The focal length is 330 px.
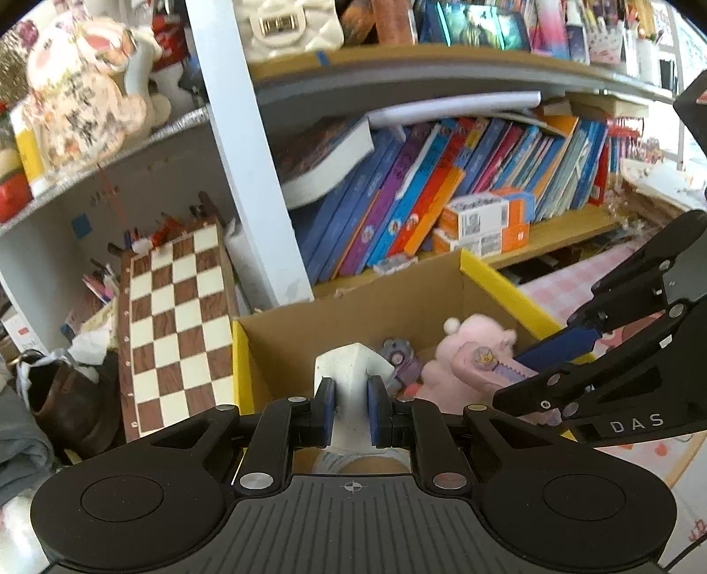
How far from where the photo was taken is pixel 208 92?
0.723 ft

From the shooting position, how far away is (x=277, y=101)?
18.71 inches

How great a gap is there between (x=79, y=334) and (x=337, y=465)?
17.55 inches

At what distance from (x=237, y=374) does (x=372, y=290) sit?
0.148 m

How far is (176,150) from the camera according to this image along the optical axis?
47.2 cm

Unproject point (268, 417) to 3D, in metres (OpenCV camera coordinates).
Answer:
(-0.026, 0.034, 0.092)

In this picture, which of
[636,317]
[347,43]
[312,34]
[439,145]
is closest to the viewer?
[636,317]

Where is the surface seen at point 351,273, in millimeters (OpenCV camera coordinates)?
(-4, -43, 457)

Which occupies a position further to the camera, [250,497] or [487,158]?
[487,158]

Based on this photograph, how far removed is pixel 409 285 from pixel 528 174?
32.7 cm

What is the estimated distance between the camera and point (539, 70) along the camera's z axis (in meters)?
0.373

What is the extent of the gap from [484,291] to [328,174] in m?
0.203

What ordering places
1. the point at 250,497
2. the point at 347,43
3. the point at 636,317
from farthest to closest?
the point at 347,43 > the point at 636,317 > the point at 250,497

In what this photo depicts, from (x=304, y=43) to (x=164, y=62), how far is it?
0.207 meters

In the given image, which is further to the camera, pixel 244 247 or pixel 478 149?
pixel 478 149

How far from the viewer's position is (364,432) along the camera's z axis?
0.146 metres

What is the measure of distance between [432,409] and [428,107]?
28.7 cm

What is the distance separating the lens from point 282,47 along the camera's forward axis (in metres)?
0.232

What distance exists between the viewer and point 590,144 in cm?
46.2

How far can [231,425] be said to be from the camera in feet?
0.282

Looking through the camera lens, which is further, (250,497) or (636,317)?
(636,317)

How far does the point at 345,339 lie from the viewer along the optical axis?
33.5 cm

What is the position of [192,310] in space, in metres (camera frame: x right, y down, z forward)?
(-0.169, 0.005, 0.317)
